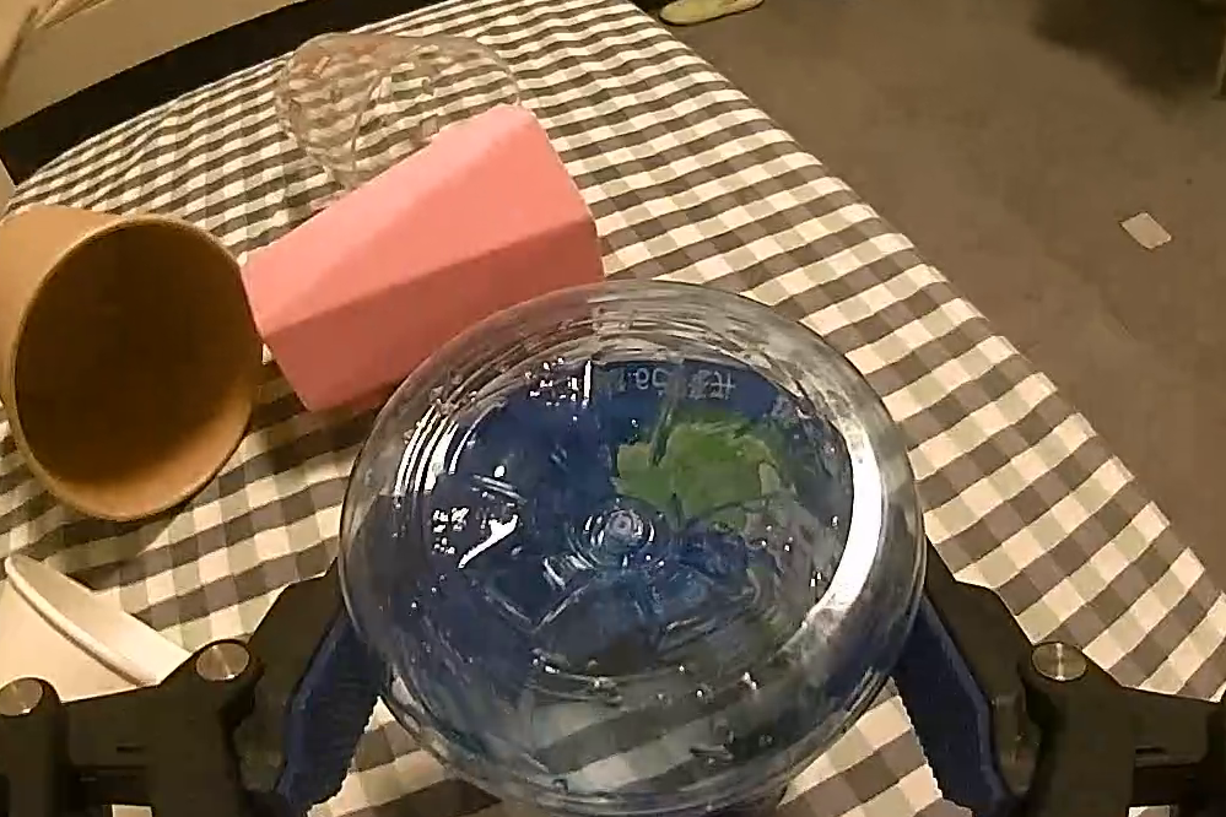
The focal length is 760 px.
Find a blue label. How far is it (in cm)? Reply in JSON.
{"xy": [630, 558], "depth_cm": 8.2}
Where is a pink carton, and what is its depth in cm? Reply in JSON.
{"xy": [420, 263], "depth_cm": 19.1}
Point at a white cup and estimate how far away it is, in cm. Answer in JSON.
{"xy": [52, 655], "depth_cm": 10.0}
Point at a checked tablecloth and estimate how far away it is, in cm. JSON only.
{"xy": [789, 239], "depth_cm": 25.9}
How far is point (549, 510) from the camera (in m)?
0.09
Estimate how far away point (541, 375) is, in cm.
9.7
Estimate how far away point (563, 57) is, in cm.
35.7
